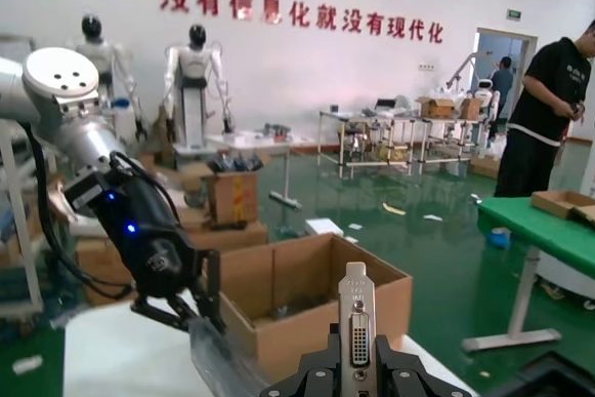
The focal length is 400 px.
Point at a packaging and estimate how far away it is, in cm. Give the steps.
Location: (433, 108)
Edge pixels: (421, 107), (455, 107)
Size in pixels = 455 - 421 = 34 px
Actual size ≈ 41.8 cm
Depth = focal length * actual size / size in pixels = 400 * 41.8 / 34 = 491.8 cm
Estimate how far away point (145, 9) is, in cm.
457.1
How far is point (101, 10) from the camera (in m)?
4.396
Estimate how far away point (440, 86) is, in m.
6.648
